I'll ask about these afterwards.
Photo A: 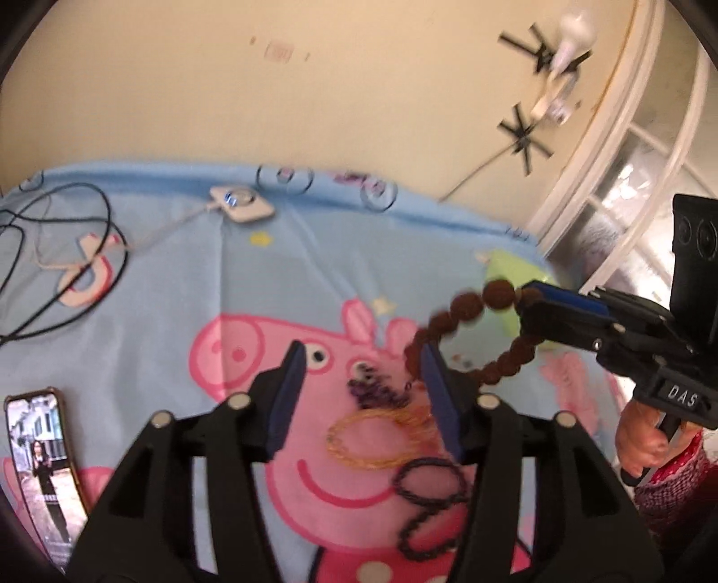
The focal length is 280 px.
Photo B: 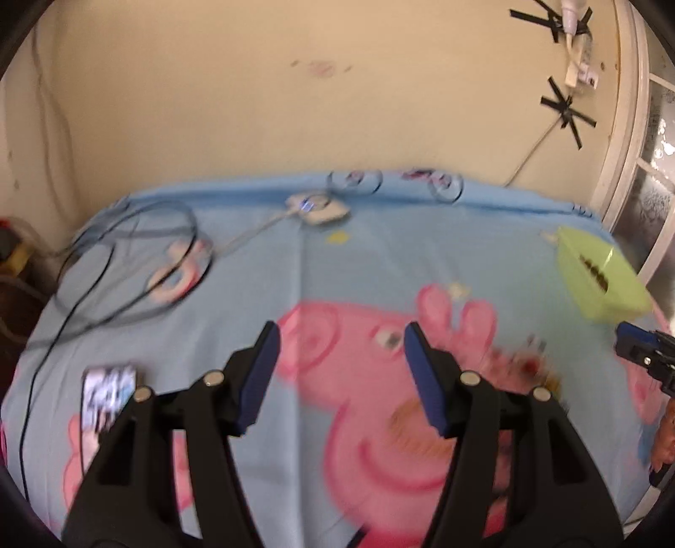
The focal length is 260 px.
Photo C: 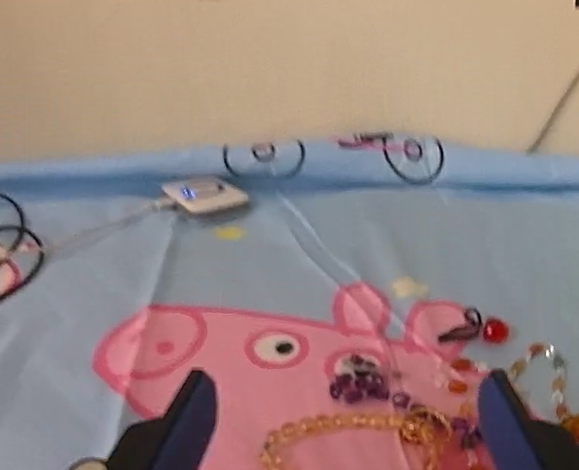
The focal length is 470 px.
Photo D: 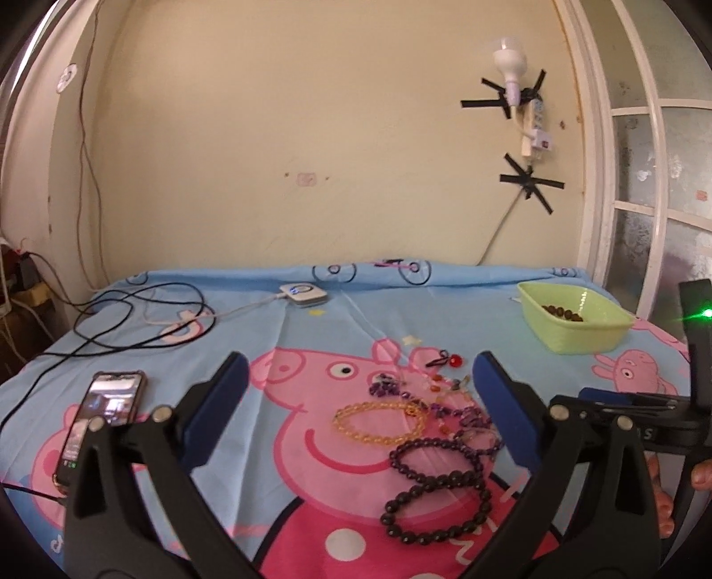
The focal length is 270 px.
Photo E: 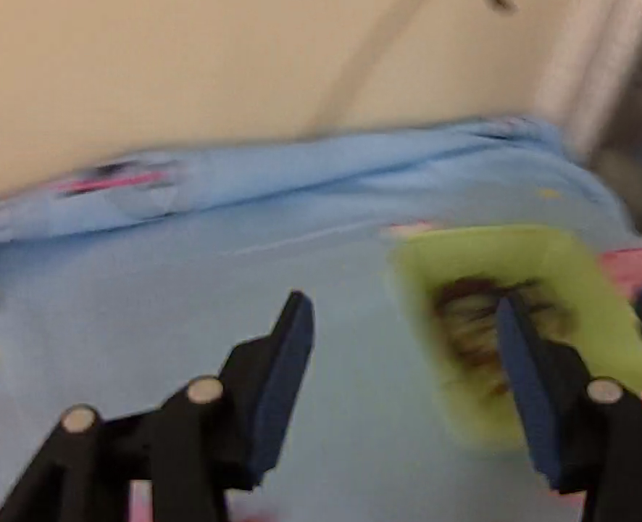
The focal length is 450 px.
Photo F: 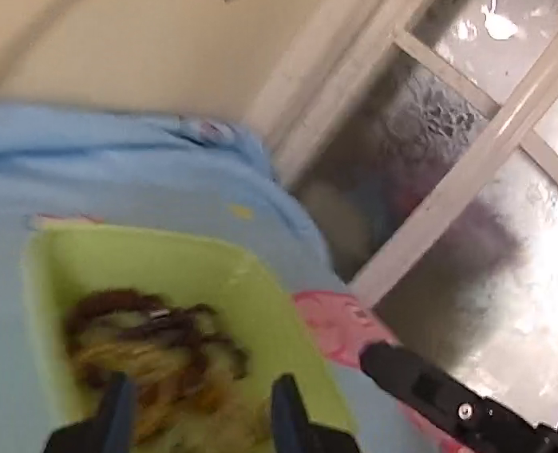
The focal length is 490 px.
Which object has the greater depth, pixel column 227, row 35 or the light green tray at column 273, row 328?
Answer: pixel column 227, row 35
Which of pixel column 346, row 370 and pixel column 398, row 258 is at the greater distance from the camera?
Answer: pixel column 398, row 258
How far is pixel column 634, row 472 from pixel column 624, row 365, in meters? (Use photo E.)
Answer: 0.284 meters
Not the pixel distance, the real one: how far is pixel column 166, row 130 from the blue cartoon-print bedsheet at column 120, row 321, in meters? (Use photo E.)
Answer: 0.166 meters
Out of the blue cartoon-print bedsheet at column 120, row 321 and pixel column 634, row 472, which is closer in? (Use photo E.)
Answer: pixel column 634, row 472
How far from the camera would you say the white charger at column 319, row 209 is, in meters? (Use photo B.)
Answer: 0.352 meters
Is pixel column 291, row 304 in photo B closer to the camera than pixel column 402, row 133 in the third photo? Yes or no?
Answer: yes
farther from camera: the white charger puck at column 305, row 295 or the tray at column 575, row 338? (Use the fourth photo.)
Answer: the white charger puck
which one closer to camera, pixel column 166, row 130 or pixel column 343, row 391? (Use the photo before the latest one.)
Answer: pixel column 343, row 391
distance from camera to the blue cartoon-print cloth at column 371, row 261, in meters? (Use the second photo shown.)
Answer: 0.287 meters
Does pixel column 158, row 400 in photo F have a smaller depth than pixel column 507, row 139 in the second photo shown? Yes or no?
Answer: yes
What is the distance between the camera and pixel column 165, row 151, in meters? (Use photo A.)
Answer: 0.276 meters
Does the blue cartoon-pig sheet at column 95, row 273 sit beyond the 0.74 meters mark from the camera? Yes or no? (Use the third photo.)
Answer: no
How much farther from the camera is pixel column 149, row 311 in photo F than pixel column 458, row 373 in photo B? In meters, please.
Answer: 0.223 meters
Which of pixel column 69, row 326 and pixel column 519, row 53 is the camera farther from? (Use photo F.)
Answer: pixel column 519, row 53
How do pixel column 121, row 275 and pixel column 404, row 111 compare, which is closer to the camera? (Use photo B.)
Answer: pixel column 121, row 275
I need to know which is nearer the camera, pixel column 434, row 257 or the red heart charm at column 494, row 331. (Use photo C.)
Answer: the red heart charm at column 494, row 331
